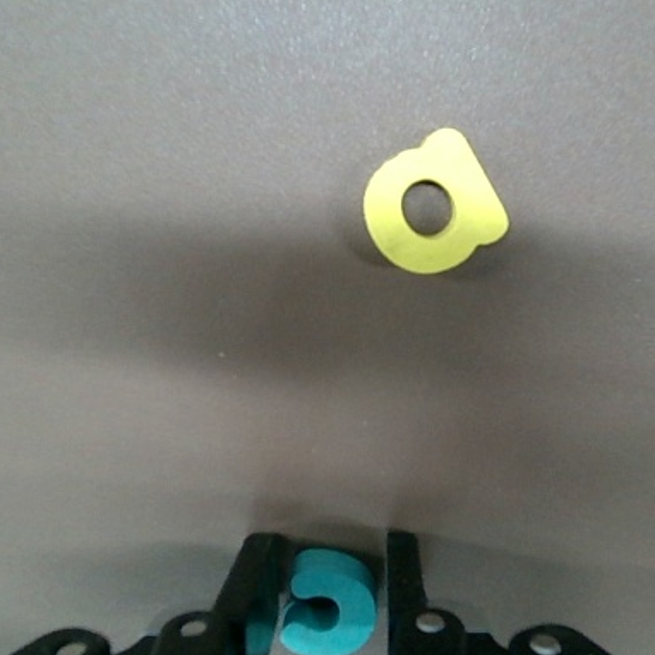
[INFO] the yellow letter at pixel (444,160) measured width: 25 mm
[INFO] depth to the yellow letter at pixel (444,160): 128 mm
